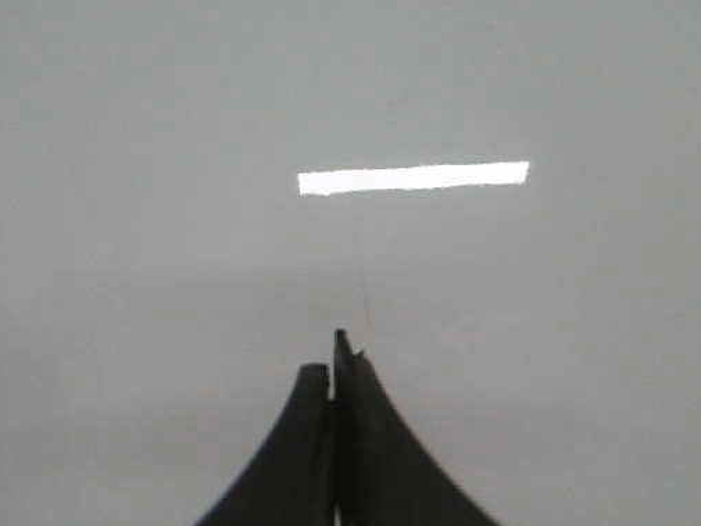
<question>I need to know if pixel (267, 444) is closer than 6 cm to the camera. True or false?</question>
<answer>False.</answer>
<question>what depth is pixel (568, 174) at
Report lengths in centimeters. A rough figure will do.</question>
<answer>I'd estimate 32 cm.</answer>
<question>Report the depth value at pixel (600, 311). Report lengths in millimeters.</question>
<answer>I'd estimate 322 mm.</answer>
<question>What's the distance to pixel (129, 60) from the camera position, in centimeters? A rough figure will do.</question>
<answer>Looks like 31 cm.</answer>
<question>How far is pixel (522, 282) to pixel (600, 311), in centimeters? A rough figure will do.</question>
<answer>4 cm or so.</answer>
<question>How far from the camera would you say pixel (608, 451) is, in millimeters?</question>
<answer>Pixel (608, 451) sits about 328 mm away.</answer>
